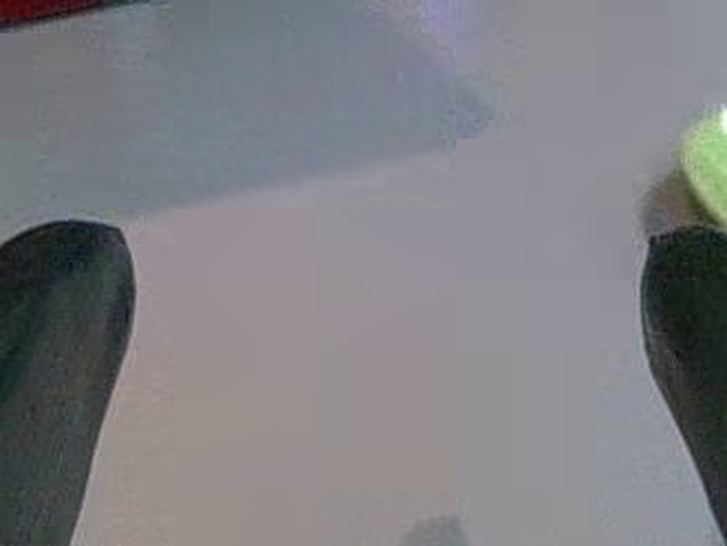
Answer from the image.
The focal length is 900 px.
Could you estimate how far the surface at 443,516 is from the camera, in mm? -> about 240 millimeters
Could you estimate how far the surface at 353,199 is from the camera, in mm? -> about 387 millimeters
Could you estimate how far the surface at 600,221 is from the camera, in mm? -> about 343 millimeters
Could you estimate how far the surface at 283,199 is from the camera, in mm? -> about 396 millimeters
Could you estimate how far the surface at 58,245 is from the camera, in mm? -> about 89 millimeters
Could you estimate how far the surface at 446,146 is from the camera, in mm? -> about 417 millimeters
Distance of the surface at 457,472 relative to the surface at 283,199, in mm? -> about 180 millimeters
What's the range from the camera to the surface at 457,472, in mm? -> about 251 millimeters
